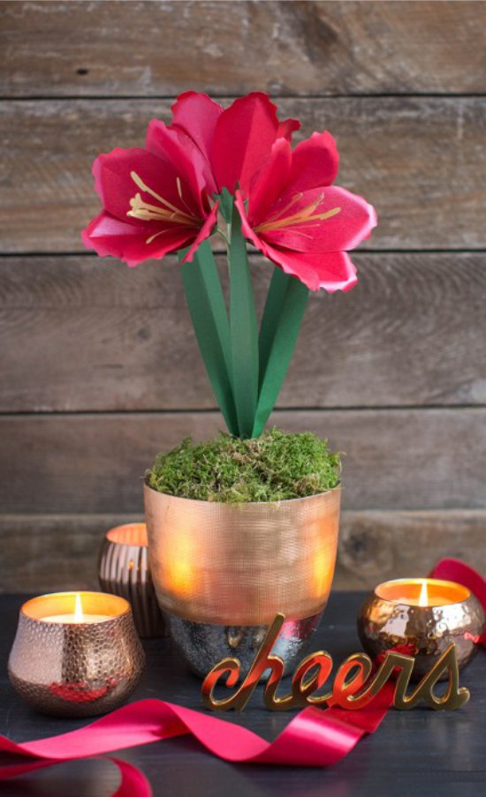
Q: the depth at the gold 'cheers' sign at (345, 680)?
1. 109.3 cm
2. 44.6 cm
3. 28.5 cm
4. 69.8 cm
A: 1
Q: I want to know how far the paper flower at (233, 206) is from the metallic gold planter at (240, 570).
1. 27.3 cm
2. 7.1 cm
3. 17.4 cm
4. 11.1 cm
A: 1
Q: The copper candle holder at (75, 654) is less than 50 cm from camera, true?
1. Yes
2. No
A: 2
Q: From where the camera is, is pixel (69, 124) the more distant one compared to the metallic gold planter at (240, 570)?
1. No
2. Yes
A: 2
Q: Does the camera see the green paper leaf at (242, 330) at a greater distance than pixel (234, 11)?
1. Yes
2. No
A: 2
